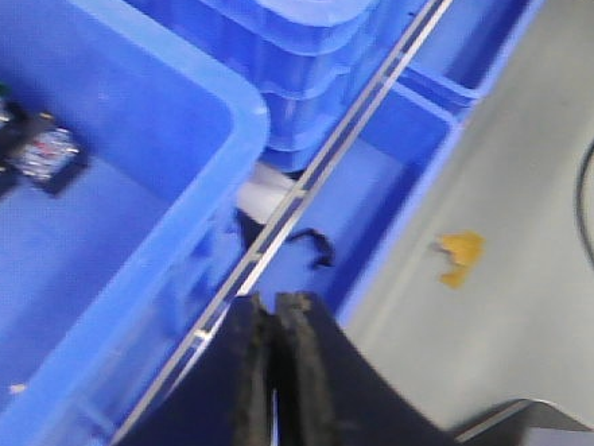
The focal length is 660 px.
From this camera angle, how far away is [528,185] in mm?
1356

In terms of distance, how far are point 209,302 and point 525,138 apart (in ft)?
3.806

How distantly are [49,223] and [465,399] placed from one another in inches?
36.86

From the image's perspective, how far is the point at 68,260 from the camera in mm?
404

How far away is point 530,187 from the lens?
1.353m

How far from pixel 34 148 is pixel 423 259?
984 millimetres

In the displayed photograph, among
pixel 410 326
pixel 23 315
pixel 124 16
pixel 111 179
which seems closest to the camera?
pixel 124 16

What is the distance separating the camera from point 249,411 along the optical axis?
0.085 m

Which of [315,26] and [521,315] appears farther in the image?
[521,315]

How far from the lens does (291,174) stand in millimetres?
443

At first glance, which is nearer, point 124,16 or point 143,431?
point 143,431

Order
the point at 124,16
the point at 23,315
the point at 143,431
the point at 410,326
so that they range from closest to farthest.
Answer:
the point at 143,431 → the point at 124,16 → the point at 23,315 → the point at 410,326

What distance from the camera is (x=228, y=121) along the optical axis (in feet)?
0.950

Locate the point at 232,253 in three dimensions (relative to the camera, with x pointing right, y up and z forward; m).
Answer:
(-0.039, -0.018, 0.394)

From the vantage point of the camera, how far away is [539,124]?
1.414 meters

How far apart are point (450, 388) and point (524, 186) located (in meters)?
0.443

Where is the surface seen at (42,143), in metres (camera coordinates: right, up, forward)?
(-0.156, 0.049, 0.399)

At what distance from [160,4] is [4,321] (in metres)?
0.205

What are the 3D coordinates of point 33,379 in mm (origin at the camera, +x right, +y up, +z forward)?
(-92, -54, 231)

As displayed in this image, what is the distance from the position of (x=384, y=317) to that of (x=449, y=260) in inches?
6.83

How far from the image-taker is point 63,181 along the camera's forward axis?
413 mm

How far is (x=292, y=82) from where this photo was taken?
14.26 inches

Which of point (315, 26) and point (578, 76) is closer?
point (315, 26)
